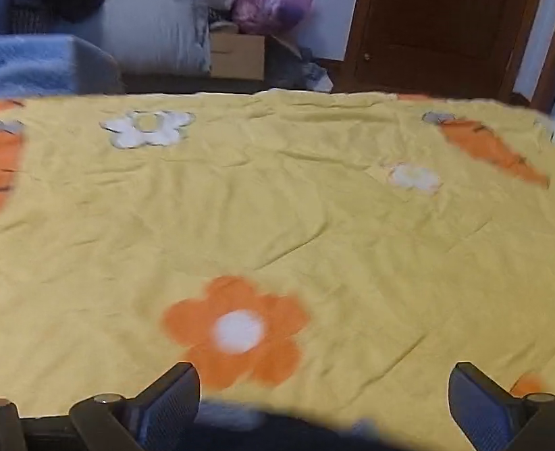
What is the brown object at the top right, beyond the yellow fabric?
It is a brown door.
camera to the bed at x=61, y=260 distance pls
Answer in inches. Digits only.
14.5
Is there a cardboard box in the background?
Yes, a brown cardboard box is visible in the background.
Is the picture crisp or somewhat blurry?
Somewhat blurry
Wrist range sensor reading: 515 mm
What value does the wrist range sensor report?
515 mm
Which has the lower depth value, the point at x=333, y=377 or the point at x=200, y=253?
point at x=333, y=377
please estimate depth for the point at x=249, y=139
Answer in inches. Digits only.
21.7
